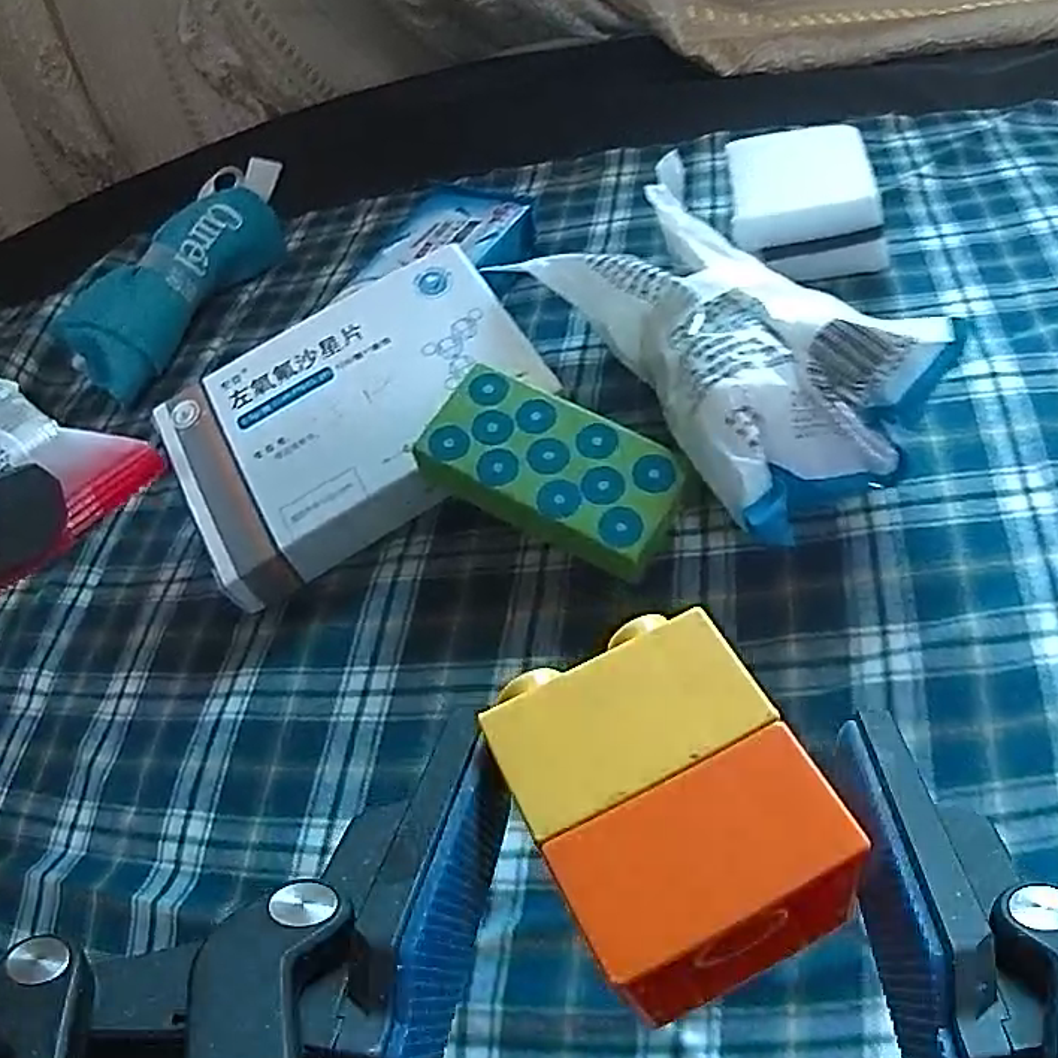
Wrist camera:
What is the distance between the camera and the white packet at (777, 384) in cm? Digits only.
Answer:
19.0
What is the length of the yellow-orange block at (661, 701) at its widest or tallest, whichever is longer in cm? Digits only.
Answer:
3.1
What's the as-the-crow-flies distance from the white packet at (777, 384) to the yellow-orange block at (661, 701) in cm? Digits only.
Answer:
9.9
